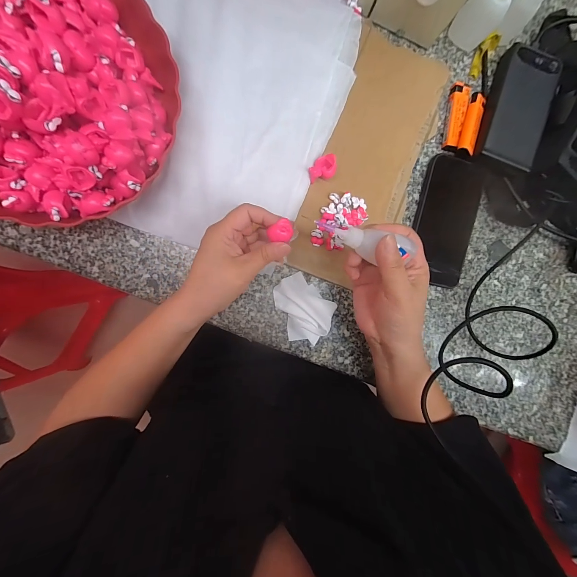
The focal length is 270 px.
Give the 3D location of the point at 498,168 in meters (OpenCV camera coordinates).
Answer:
(0.270, -0.155, 0.351)

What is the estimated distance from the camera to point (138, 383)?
280 mm

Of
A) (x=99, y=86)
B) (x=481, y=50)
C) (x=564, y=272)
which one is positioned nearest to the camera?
(x=99, y=86)

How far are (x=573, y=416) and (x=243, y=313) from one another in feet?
1.701

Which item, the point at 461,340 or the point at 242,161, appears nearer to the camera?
the point at 242,161

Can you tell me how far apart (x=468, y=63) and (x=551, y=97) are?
0.371 feet

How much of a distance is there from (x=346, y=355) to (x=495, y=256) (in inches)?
9.79

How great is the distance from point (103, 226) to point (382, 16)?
0.413 metres

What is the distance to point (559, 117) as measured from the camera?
34.0cm

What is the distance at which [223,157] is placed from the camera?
12.23 inches

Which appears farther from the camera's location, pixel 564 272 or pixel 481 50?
pixel 564 272

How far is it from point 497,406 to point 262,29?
0.577m

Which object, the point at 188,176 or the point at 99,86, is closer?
the point at 99,86

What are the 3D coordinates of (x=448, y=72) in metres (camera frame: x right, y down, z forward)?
(0.208, -0.281, 0.355)

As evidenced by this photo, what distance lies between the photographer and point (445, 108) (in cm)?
35.7

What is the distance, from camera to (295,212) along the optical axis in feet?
1.066

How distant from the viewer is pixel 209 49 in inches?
11.96

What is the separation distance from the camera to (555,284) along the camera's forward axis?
39.8 cm

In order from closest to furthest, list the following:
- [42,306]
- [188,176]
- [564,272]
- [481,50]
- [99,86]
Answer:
1. [99,86]
2. [188,176]
3. [481,50]
4. [564,272]
5. [42,306]

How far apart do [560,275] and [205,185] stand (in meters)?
0.507

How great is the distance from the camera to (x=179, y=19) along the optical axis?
0.296 m

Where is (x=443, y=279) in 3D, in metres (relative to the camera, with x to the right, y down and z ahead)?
(0.212, -0.012, 0.373)

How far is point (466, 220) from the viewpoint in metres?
0.359
